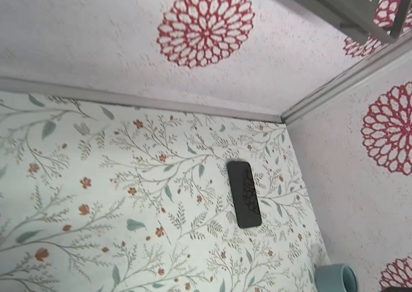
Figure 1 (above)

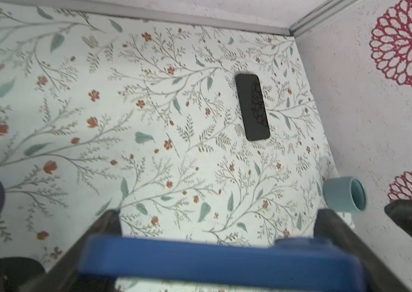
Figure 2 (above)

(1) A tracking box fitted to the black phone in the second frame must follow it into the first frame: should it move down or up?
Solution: Down
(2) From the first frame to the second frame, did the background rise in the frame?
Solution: Yes
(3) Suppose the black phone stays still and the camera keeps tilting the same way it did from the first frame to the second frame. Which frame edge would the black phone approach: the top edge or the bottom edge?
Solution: The top edge
